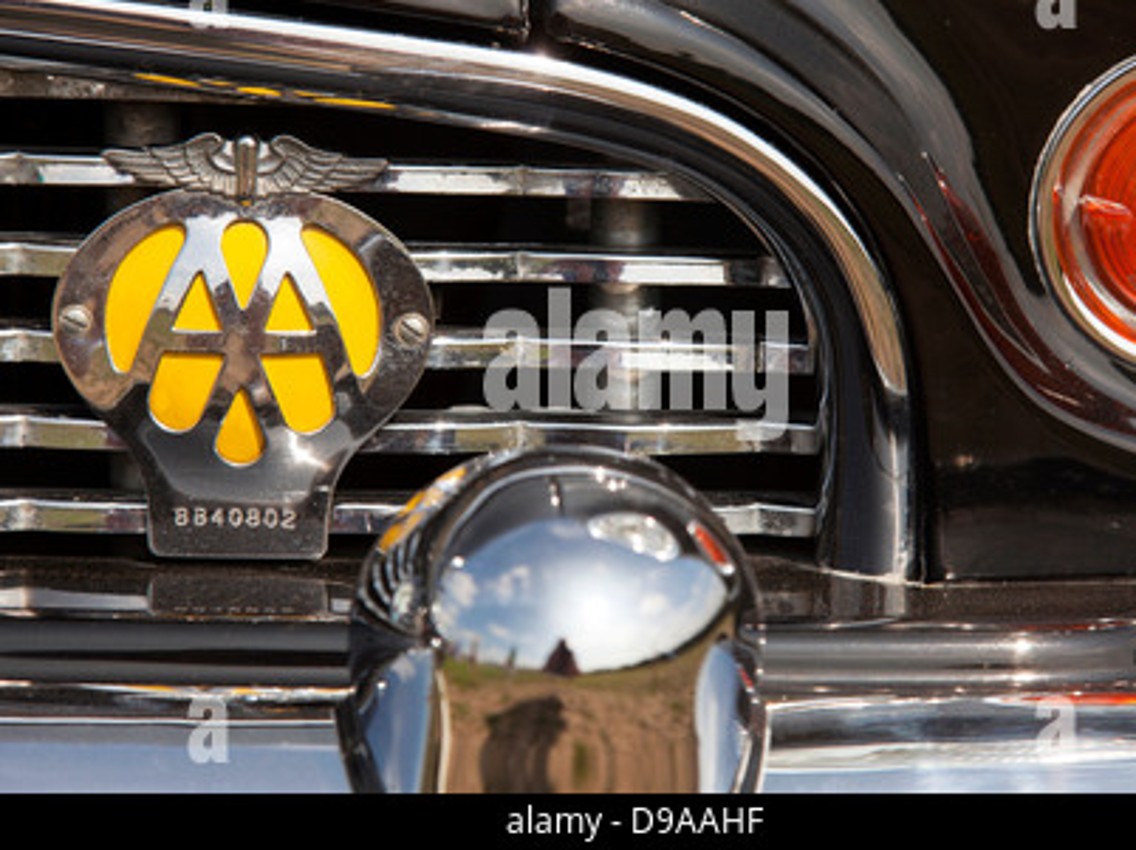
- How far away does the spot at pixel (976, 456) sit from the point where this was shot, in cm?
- 82.4cm
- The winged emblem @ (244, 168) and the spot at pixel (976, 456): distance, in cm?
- 25.4cm
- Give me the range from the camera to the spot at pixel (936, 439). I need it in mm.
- 824mm
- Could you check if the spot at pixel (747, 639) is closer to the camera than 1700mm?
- yes
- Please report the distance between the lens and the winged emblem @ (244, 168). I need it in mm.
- 824mm
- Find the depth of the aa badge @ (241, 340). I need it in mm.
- 819mm
